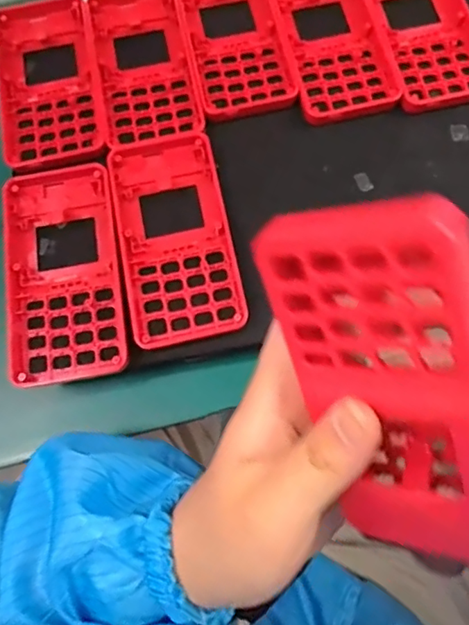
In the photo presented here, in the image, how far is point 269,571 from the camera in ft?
0.628

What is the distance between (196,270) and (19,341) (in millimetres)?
104

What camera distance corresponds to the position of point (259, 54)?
34.7 centimetres

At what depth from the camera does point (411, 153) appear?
33.1 centimetres

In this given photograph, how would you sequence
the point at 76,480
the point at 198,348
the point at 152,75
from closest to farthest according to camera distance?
the point at 76,480, the point at 198,348, the point at 152,75

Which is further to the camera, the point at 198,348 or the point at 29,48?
the point at 29,48

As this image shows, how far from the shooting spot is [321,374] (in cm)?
18.3

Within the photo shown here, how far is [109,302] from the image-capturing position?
1.027 ft

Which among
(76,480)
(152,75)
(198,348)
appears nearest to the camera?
(76,480)

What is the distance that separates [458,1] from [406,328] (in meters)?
0.303

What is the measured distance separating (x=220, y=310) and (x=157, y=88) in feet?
0.513

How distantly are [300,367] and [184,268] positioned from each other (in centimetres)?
14.8

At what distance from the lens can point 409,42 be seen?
34.5 cm

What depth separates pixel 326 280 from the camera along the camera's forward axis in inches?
6.35

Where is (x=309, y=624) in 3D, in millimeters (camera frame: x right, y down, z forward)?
(51, 208, 396)

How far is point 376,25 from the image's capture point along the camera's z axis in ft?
1.119

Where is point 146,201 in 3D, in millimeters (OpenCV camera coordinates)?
(-54, -68, 331)

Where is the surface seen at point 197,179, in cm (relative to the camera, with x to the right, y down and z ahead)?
(-2.3, -8.2, 32.9)

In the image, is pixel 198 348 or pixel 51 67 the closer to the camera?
pixel 198 348

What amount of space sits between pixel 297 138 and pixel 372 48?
0.276 ft

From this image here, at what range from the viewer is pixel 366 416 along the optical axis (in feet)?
0.565

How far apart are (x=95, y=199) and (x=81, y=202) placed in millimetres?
10

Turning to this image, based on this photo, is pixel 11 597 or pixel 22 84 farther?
pixel 22 84
